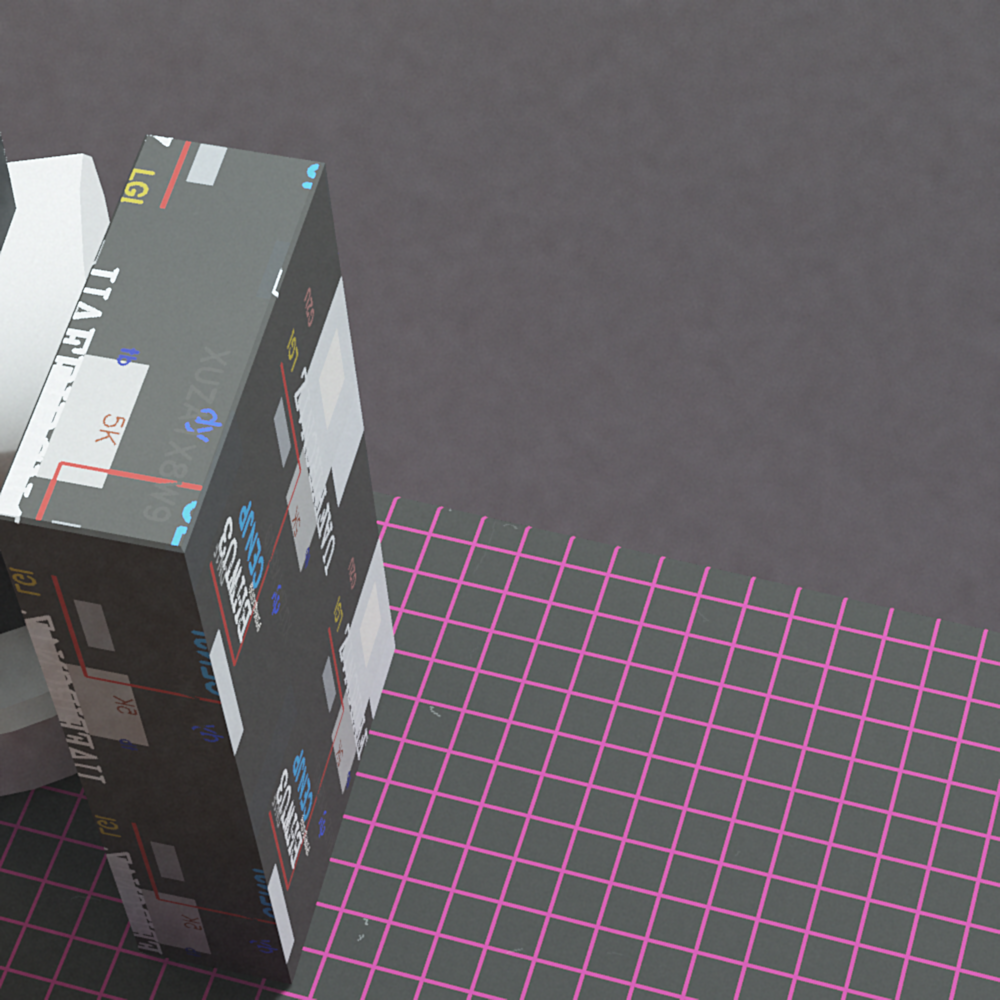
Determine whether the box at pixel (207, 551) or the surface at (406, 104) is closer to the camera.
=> The box at pixel (207, 551)
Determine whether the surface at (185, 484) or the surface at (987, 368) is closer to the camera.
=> The surface at (185, 484)
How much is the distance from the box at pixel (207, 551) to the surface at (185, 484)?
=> 0.6 inches
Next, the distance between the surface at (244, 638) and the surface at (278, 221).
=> 3.1 inches
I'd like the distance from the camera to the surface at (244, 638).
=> 21.2 inches
